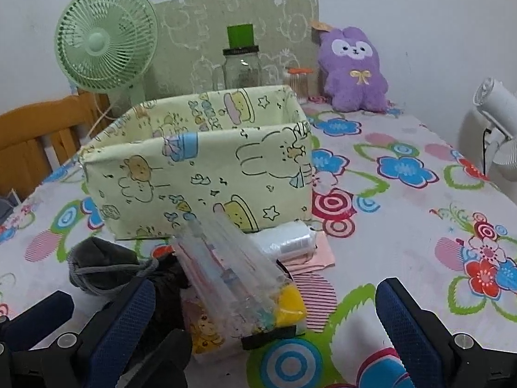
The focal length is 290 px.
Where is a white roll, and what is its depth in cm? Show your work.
Location: (285, 240)
Opposite edges: (280, 225), (289, 260)
Apparent size = sqrt((289 - 280)**2 + (260 - 225)**2) = 36 px
Actual size ~ 2.6 cm
Depth = focal length * actual size / apparent size = 290 * 2.6 / 36 = 20.9 cm
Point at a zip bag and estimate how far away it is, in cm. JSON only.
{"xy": [238, 278], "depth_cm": 15.1}
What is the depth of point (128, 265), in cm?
17.0
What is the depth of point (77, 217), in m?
0.295
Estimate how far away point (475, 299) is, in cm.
16.1
